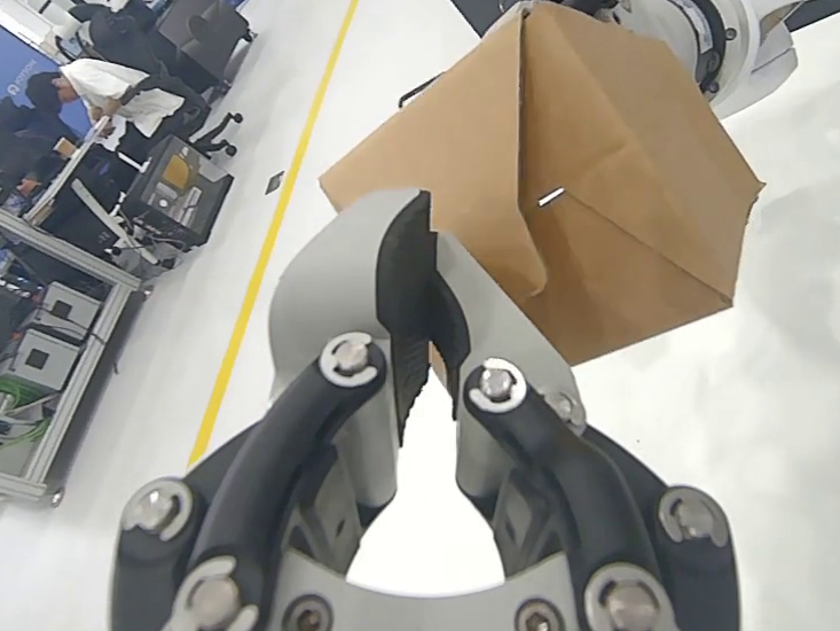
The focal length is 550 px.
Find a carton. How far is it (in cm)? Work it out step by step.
Position in the image: (615, 180)
Edges: (449, 68), (674, 328)
Span in pixels = sqrt((674 - 449)^2 + (328 - 68)^2) = 344 px
True span: about 8.4 cm
Depth = focal length * true span / span in pixels = 550 * 8.4 / 344 = 13.4 cm
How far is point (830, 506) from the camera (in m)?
0.305
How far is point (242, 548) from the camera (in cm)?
6.3
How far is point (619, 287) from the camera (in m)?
0.133
